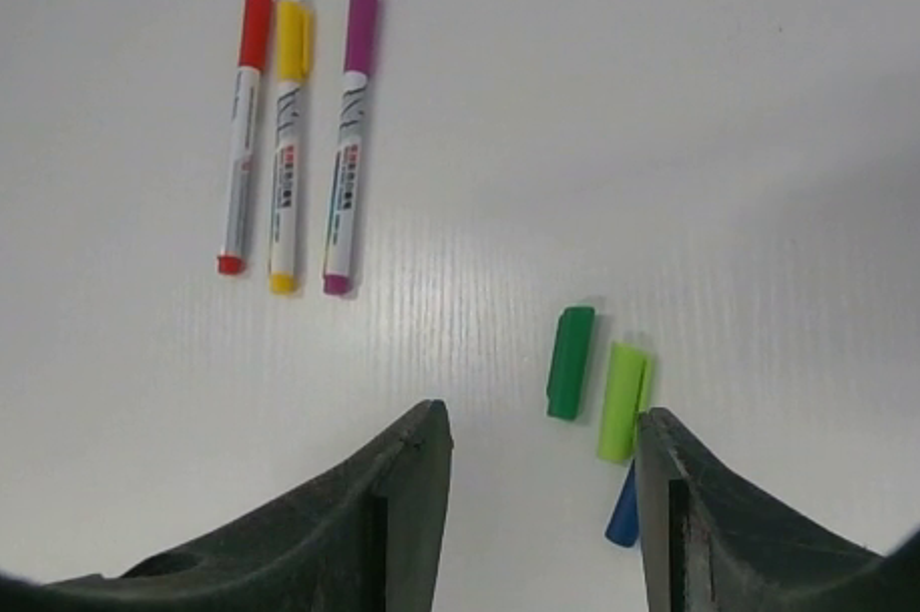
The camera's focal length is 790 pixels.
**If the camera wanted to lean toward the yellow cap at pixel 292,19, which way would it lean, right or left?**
Left

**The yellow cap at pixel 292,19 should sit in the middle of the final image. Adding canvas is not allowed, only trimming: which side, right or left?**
Right

